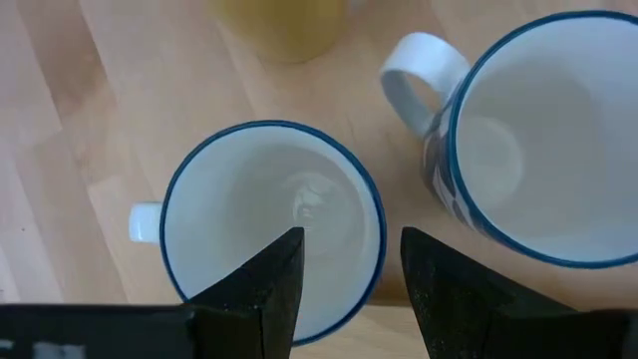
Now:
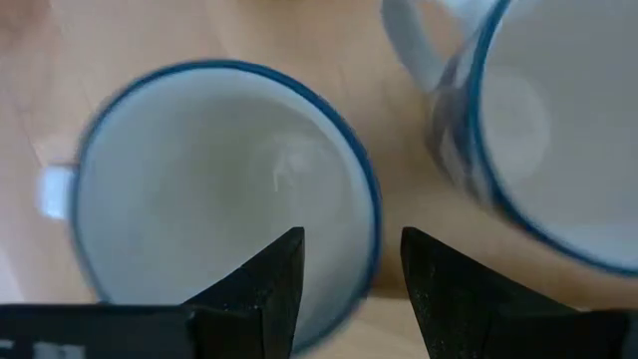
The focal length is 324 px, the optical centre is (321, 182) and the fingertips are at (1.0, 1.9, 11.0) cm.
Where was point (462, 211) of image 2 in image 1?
[454, 229]
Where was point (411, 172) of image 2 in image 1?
[411, 197]
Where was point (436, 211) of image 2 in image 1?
[432, 229]
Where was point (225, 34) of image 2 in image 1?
[253, 94]
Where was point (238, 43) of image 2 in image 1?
[264, 101]
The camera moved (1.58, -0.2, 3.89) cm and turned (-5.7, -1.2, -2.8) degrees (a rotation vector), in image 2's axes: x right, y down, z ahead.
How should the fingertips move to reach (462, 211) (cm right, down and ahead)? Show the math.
Match in image 1: (454, 229)
Lens distortion: small
With the camera's turn undone = (454, 229) rotated by (5.7, 1.2, 2.8) degrees = (459, 203)
Shift in y = 203 - 211 = -8 px, too small to triangulate
Depth by eye ≈ 18.5 cm
Right of the camera = (x - centre x) × depth / focal length = (462 - 321) × 18.5 / 324 = 8.1 cm
Down from the camera = (y - centre y) × depth / focal length = (211 - 182) × 18.5 / 324 = 1.7 cm
Offset = (right, down, depth) - fingertips = (8.1, 1.7, 18.5) - (1.0, 1.9, 11.0) = (7.1, -0.2, 7.5) cm
Is that point where the fingertips would close? no
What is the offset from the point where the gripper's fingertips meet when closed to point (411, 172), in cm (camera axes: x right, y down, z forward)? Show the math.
Match in image 1: (411, 197)
Lens distortion: small
With the camera's turn undone = (411, 197) rotated by (5.7, 1.2, 2.8) degrees = (418, 169)
Shift in x = 418 - 411 = 7 px, too small to triangulate
Depth by eye ≈ 18.6 cm
Right of the camera = (x - centre x) × depth / focal length = (411 - 321) × 18.6 / 324 = 5.2 cm
Down from the camera = (y - centre y) × depth / focal length = (172 - 182) × 18.6 / 324 = -0.6 cm
Offset = (right, down, depth) - fingertips = (5.2, -0.6, 18.6) - (1.0, 1.9, 11.0) = (4.2, -2.5, 7.6) cm
Is that point where the fingertips would close? no
